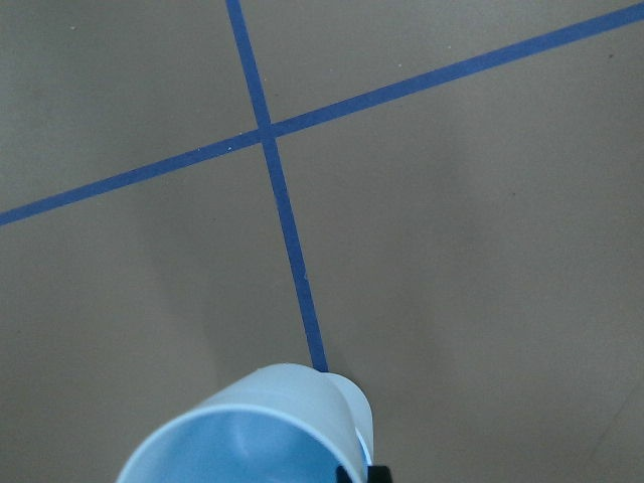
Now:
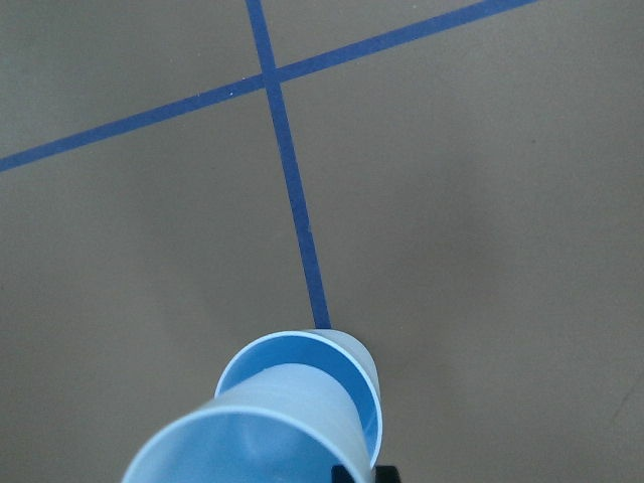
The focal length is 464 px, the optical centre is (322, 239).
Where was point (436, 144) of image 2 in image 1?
[423, 196]
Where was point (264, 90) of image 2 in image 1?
[260, 144]
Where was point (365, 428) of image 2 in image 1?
hidden
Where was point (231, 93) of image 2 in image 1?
[230, 147]
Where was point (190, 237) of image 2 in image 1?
[194, 285]
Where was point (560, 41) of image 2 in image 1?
[538, 98]
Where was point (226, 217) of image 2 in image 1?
[228, 265]
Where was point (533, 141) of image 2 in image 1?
[514, 193]
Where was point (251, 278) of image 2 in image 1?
[252, 323]
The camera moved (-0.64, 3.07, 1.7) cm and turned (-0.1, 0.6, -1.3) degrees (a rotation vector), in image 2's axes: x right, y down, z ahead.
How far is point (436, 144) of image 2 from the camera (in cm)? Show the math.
In image 1: (423, 196)
Lens distortion: small
Without the rotation = (423, 196) rotated by (0.1, -0.6, 1.3) degrees = (419, 198)
Shift in y = 198 - 144 = 54 px
Pixels from centre = 198 - 239 = -41 px
Depth = (focal length * move down - pixels from centre * move ahead) / shift = (464 * 3.07 - (-41) * 1.7) / 54 = (1424.48 - (-69.7)) / 54 = 1494.18 / 54 = 27.7 cm
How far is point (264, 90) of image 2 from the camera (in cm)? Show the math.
In image 1: (260, 144)
Lens distortion: small
Without the rotation = (260, 144) rotated by (0.1, -0.6, 1.3) degrees = (257, 142)
Shift in y = 142 - 90 = 52 px
Pixels from centre = 142 - 239 = -97 px
Depth = (focal length * move down - pixels from centre * move ahead) / shift = (464 * 3.07 - (-97) * 1.7) / 52 = (1424.48 - (-164.9)) / 52 = 1589.38 / 52 = 30.6 cm
